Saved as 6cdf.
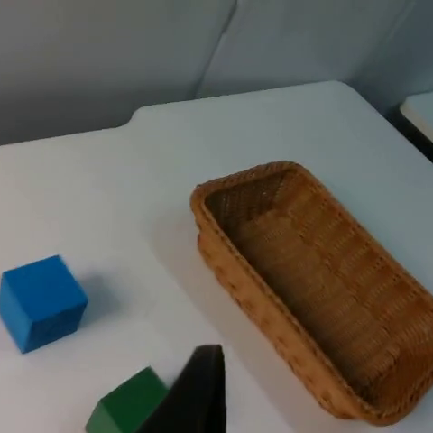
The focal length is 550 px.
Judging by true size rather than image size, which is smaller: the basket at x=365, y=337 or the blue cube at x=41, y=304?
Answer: The blue cube.
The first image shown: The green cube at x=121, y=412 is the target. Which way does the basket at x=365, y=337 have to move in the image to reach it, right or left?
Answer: Left.
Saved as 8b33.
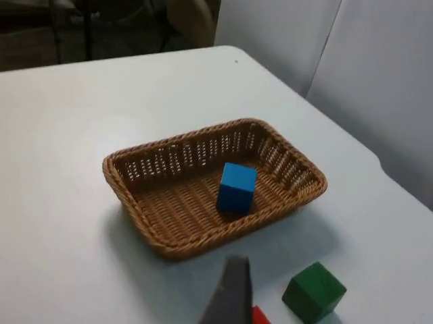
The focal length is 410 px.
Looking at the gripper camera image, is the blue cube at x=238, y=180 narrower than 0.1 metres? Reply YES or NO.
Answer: YES.
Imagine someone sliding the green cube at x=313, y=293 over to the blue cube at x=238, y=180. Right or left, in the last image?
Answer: Left.
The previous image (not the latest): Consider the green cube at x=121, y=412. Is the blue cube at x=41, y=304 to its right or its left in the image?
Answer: Left.
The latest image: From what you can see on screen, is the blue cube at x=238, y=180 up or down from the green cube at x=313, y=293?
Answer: Up.
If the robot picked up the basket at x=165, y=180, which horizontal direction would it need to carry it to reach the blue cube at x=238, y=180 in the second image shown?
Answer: Right.
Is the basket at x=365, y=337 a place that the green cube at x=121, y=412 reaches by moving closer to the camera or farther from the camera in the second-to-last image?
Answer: Farther.
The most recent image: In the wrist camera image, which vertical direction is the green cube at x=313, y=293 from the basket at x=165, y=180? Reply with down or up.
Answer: Down.
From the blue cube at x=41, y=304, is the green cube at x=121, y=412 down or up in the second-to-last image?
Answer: Down.
